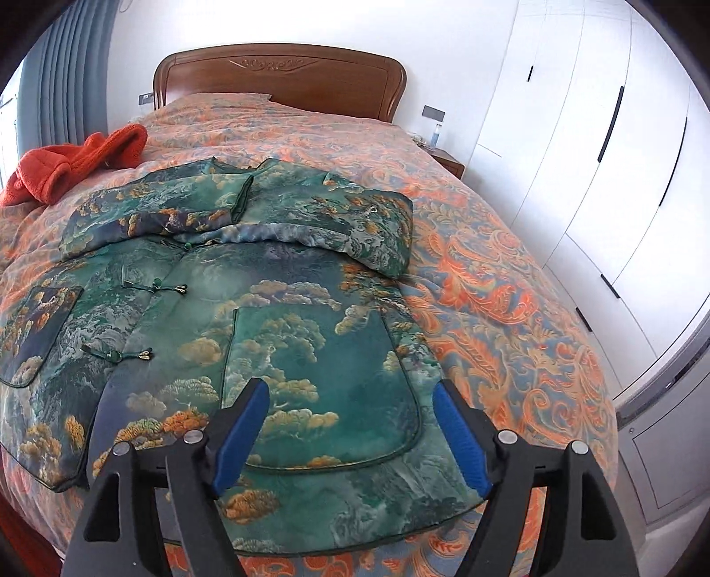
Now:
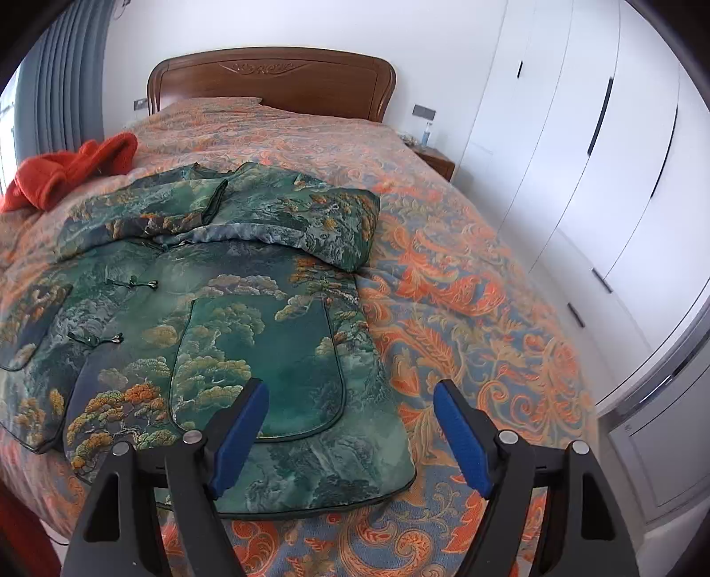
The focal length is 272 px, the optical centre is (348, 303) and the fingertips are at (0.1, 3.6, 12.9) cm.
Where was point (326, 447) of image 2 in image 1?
[412, 469]
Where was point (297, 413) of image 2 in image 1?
[376, 436]
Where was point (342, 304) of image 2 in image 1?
[396, 314]
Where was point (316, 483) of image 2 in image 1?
[407, 507]
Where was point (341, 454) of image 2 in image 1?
[428, 474]
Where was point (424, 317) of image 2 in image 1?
[469, 326]
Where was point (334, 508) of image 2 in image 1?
[425, 529]
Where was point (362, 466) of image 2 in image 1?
[449, 484]
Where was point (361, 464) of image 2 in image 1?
[448, 482]
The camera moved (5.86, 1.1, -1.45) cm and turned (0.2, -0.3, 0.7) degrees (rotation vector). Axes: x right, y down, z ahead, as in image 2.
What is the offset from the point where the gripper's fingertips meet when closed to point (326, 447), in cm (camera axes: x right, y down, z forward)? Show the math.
Match in image 1: (412, 469)
Lens distortion: too large to triangulate
Estimated depth ≈ 16.6 cm
Right of the camera ≈ -1.5 cm
Down from the camera ≈ 9.8 cm
From the fingertips = (right, down, depth) - fingertips = (-1.5, 9.8, 16.6) - (0.1, 3.6, 12.9) = (-1.6, 6.2, 3.7) cm
Between the fingers? no
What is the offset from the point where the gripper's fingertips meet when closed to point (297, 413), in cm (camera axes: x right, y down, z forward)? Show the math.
Match in image 1: (376, 436)
Lens distortion: too large to triangulate
Estimated depth ≈ 18.6 cm
Right of the camera ≈ -3.8 cm
Down from the camera ≈ 8.1 cm
From the fingertips = (right, down, depth) - fingertips = (-3.8, 8.1, 18.6) - (0.1, 3.6, 12.9) = (-3.9, 4.5, 5.7) cm
Between the fingers? no
